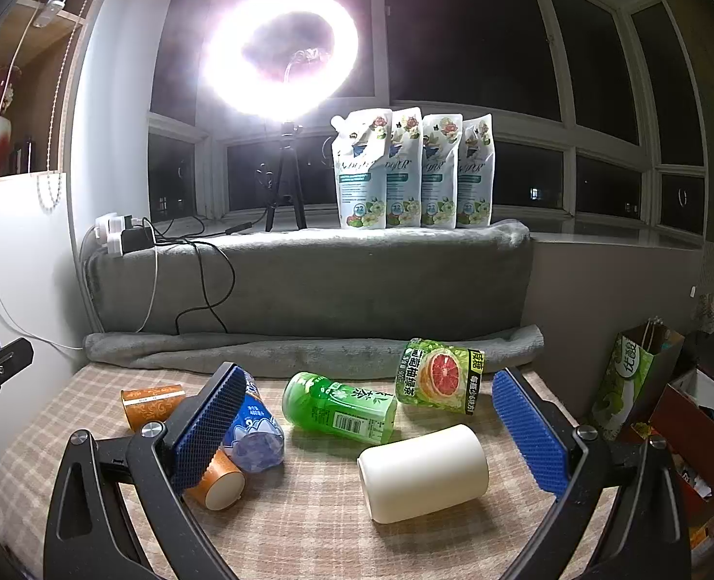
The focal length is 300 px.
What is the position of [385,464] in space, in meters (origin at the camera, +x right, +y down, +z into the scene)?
(0.020, 0.131, 0.197)

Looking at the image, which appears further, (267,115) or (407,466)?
(267,115)

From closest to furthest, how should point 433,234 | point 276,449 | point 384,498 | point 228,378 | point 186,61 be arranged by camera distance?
point 228,378, point 384,498, point 276,449, point 433,234, point 186,61

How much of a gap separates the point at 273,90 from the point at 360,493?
584 mm

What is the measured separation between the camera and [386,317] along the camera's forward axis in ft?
1.433

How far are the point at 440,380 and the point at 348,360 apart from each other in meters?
0.143

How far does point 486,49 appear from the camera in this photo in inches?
35.45

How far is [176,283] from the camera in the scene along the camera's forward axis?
1.391 ft

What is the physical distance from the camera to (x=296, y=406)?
0.292 metres

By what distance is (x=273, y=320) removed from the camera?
0.440 metres

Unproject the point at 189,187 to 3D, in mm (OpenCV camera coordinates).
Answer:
(-670, -402, 1002)

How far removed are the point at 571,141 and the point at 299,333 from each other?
4.625ft

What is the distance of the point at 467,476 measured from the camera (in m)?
0.183

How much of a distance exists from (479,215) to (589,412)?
1.816ft

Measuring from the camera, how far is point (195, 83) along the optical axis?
873mm

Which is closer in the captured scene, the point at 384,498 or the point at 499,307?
the point at 384,498

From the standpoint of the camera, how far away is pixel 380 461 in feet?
0.654
